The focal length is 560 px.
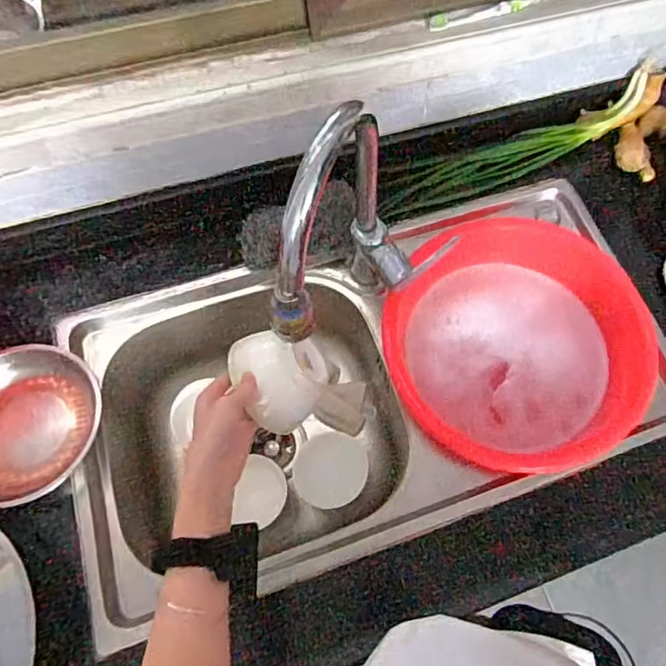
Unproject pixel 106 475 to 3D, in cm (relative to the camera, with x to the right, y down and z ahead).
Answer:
(-26.3, 16.7, 69.6)

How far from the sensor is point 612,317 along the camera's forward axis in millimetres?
743

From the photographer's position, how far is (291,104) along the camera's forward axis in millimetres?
704

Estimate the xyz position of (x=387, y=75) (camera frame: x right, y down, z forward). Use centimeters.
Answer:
(7.4, -33.1, 69.9)

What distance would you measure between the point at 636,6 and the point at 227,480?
2.618ft

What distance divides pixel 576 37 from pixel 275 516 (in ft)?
2.564

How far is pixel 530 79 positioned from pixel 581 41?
0.080 m

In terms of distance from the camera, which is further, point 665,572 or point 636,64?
point 665,572

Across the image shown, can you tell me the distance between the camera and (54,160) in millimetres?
670

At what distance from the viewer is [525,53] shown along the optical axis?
727mm

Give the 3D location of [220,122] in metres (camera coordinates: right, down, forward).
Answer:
(-0.136, -0.264, 0.705)

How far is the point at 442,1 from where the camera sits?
676 mm

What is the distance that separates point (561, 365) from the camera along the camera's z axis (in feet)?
2.476

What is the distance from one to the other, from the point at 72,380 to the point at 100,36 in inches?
17.86

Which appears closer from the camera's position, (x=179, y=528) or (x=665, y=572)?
(x=179, y=528)

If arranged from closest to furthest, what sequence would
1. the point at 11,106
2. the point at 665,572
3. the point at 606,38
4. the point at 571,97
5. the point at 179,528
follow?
the point at 179,528 < the point at 11,106 < the point at 606,38 < the point at 571,97 < the point at 665,572

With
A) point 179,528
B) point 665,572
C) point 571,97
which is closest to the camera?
point 179,528

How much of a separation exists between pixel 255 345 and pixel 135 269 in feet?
0.970

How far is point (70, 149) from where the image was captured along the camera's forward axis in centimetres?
66.3

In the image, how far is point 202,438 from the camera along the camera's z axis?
0.487 meters

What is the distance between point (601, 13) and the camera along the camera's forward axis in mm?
700

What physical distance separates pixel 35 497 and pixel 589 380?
0.691 m

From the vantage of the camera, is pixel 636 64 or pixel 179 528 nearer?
pixel 179 528
